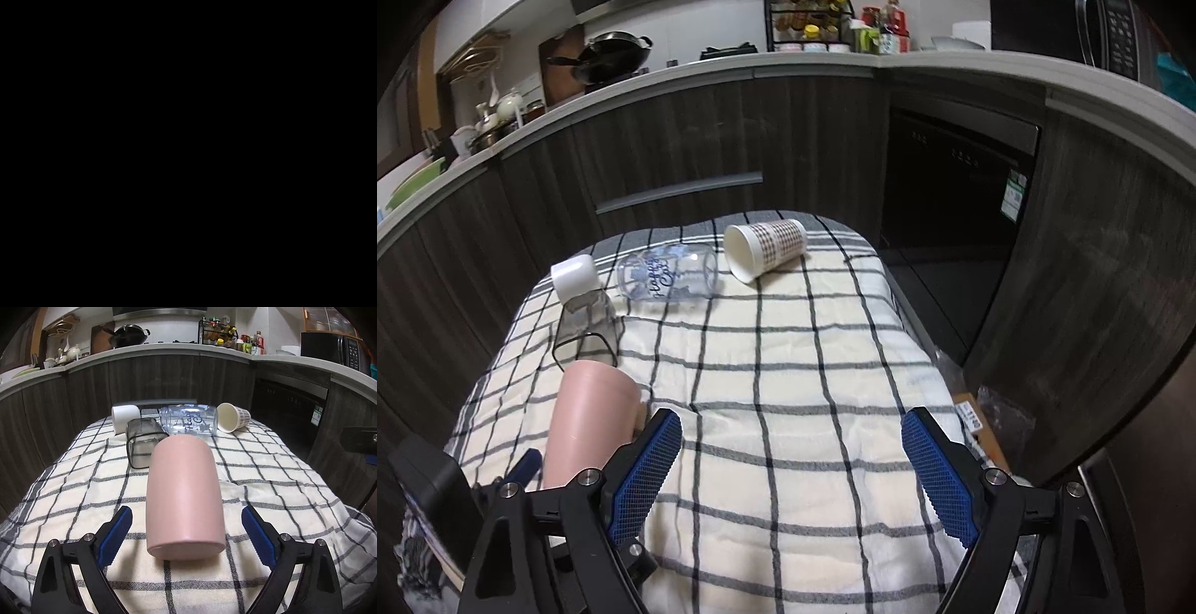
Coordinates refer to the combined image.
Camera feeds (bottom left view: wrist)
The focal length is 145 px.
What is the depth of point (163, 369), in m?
0.76
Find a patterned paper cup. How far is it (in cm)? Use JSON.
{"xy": [233, 420], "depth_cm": 32.7}
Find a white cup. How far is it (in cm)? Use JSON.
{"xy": [125, 418], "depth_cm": 29.7}
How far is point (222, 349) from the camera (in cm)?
68.4
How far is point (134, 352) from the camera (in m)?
0.66
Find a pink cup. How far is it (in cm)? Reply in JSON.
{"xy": [184, 496], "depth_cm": 9.6}
